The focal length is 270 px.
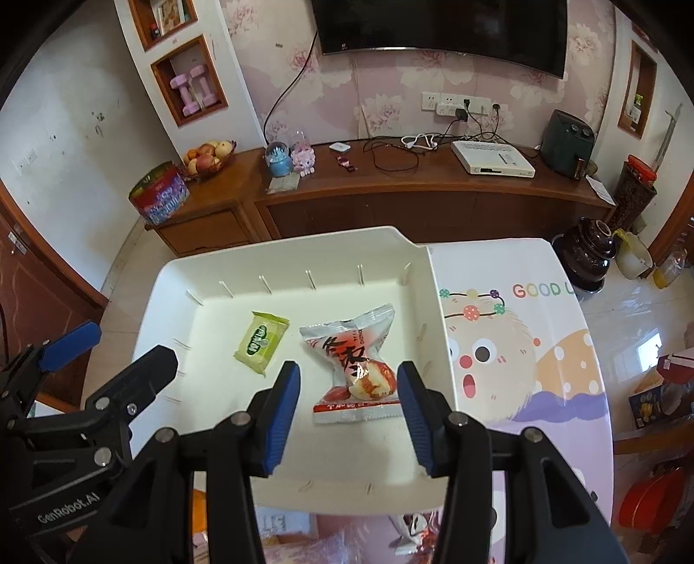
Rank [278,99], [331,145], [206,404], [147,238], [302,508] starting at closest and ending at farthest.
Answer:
[302,508] → [206,404] → [278,99] → [331,145] → [147,238]

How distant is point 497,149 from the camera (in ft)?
2.93

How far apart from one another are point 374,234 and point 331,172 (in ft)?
2.79

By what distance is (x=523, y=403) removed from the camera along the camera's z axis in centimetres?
22.0

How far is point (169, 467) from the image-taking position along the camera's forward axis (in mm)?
50

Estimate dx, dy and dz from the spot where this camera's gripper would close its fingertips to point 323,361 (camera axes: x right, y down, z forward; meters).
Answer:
(-0.027, 0.031, 0.149)

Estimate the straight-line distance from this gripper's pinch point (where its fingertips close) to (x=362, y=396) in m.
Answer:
0.08

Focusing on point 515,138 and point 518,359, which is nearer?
point 518,359

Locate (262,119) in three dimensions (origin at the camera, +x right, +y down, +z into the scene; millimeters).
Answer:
(-400, -836, 984)

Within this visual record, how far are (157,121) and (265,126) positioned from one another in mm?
1776

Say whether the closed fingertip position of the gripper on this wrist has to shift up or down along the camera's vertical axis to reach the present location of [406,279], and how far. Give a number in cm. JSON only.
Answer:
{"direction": "up", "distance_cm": 5.9}

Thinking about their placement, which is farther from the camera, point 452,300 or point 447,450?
point 452,300

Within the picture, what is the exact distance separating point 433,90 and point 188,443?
1295 mm

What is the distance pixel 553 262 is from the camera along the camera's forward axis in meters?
0.30

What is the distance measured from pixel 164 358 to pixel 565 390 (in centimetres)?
36.0

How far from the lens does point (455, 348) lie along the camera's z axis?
0.872ft

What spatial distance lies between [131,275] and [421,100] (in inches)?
82.45

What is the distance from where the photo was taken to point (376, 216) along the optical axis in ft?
3.41

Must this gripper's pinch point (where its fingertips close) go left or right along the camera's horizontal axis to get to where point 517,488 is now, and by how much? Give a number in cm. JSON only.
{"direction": "right", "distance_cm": 4.8}

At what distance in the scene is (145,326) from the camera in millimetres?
235

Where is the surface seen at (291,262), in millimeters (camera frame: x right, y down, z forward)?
(-62, -40, 285)

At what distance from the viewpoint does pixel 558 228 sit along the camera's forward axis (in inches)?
38.26

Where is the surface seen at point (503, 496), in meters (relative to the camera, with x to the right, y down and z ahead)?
(0.155, 0.197, 0.173)

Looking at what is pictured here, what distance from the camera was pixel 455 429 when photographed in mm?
70

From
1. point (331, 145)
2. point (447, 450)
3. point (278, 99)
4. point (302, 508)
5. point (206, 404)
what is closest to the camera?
point (447, 450)

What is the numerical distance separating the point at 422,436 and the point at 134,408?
107 millimetres

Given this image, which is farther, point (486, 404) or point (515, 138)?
point (515, 138)
